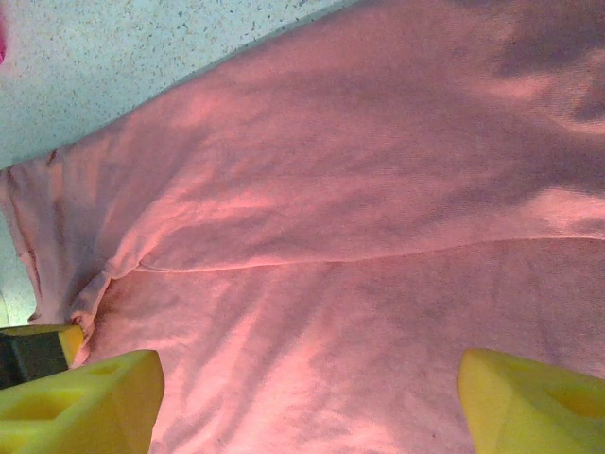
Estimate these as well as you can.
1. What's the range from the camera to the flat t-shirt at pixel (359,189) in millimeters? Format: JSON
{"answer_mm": 203}
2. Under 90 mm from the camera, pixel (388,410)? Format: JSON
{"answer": false}
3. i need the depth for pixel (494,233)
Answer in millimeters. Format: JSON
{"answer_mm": 168}
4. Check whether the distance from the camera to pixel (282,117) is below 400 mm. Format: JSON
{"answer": true}
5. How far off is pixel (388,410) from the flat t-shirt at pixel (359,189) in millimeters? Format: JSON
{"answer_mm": 127}
